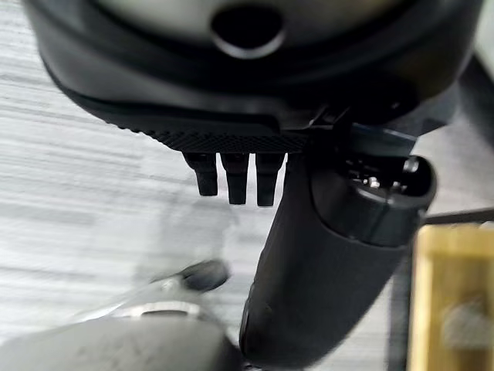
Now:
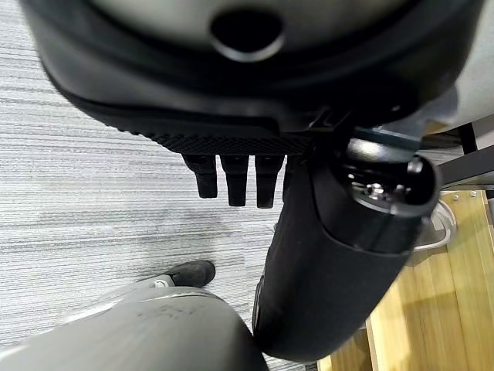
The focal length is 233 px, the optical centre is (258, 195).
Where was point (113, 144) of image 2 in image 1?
hidden
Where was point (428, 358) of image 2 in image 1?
out of view
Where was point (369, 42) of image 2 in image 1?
on the gripper
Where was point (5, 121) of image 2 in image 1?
hidden
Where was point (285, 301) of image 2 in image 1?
on the gripper
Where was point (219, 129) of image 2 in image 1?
on the gripper
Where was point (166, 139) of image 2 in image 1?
on the gripper
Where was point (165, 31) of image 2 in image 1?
on the gripper
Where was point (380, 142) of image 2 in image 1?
moved
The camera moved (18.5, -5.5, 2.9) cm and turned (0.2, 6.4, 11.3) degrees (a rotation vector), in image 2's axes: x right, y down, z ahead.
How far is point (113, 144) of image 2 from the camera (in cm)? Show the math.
Match in image 1: hidden, so can't triangulate
Depth by eye ≈ 55.2 cm
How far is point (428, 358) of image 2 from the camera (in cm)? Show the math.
Match in image 1: out of view, so can't triangulate
Depth by eye ≈ 39.2 cm
